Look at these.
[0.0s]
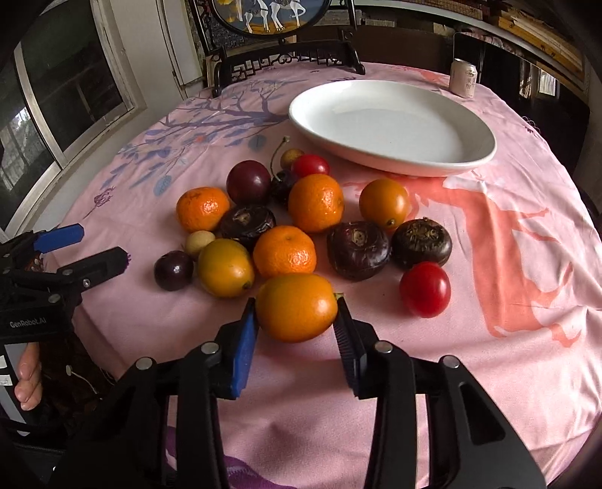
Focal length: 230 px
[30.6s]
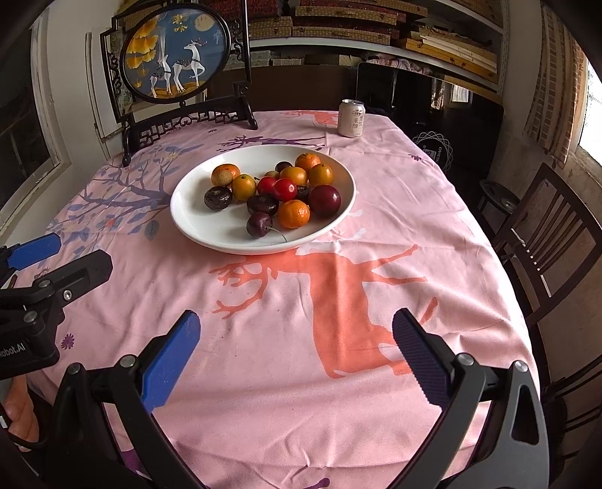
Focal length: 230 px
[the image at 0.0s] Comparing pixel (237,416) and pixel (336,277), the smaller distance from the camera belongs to pixel (237,416).
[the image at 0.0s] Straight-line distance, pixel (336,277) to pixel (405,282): 1.7 inches.
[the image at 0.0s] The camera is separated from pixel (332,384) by 4.0 inches.
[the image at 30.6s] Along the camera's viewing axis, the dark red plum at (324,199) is 10.6 inches out.
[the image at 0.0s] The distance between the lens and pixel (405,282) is 4.6 inches.
